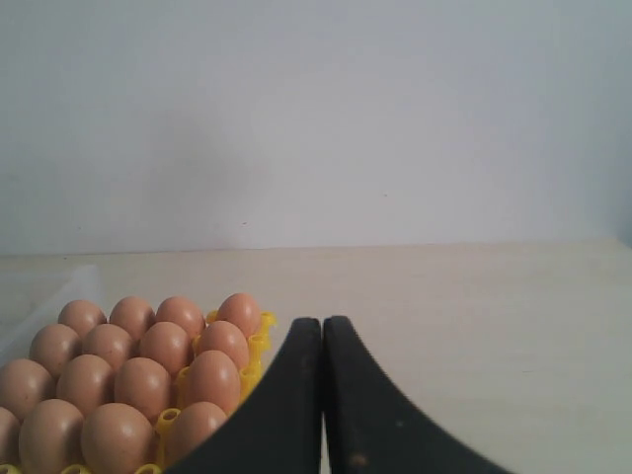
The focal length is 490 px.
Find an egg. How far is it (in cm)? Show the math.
Location: (86, 380)
Edges: (64, 367), (112, 399)
Size in pixels = sqrt((112 - 64)^2 + (399 - 367)^2) = 58 px
Real size: about 4.1 cm
Distance from the camera = focal length * real size / size in pixels = 490 * 4.1 / 58 = 34.6 cm
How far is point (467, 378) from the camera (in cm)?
44.8
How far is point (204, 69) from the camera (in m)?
0.629
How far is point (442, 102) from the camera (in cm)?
64.2
